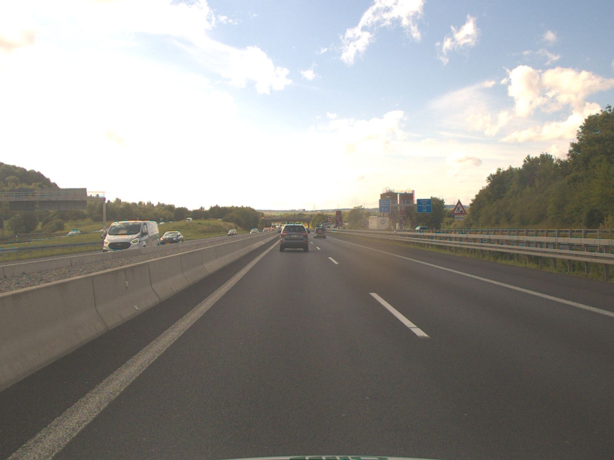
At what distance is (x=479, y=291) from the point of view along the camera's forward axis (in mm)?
15109

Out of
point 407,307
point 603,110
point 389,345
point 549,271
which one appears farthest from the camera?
point 603,110

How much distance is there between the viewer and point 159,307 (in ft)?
38.3

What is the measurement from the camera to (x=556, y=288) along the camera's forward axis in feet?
51.5

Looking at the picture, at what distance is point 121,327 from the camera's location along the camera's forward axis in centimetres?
925

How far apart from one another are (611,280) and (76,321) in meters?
15.5

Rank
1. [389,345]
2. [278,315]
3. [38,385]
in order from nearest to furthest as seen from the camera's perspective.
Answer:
[38,385], [389,345], [278,315]

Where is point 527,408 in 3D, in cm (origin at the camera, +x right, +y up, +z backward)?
(187, -145, -528)

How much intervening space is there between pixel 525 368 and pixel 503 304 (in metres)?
6.03

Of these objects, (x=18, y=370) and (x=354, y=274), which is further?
(x=354, y=274)

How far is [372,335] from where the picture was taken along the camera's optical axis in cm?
894

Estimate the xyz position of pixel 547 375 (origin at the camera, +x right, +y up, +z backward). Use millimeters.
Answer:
(2524, -1456, -6526)

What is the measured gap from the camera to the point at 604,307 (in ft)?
39.5

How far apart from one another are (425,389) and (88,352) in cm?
409

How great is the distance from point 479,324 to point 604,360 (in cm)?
279

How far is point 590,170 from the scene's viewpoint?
6955 cm

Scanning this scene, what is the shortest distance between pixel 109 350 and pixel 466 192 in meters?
41.2

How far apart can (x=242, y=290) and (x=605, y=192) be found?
5522 centimetres

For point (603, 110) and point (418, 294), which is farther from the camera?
point (603, 110)

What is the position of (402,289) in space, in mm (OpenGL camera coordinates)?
(2354, -1412, -15269)

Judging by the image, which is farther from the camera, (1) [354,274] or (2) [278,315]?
(1) [354,274]

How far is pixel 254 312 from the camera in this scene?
438 inches

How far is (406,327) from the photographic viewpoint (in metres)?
9.49
